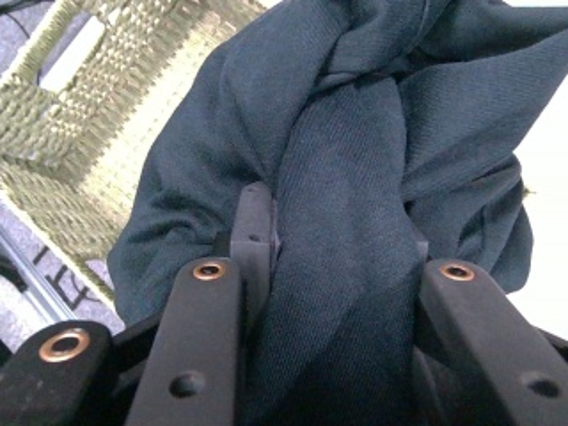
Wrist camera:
Operator: Which is nearest the camera out of pixel (38,258) and pixel (402,306)?
Robot: pixel (402,306)
Operator: What's the distance from my viewpoint to pixel (554,222)?
Robot: about 339 mm
Operator: Using depth, how far is pixel (554,222) from pixel (402,306)?
Robot: about 338 mm
Operator: Give an estimate of the distance between pixel (38,258) and pixel (368,391).
Robot: about 1465 mm
Operator: which one is more distant pixel (320,130) or pixel (64,93)
Robot: pixel (64,93)
Operator: Check whether the distance from the camera to pixel (368,391) exceeds 50 mm. (Y/N)
Robot: Y
Operator: Looking at this photo, what's the depth of pixel (142,91)?
Robot: about 422 mm
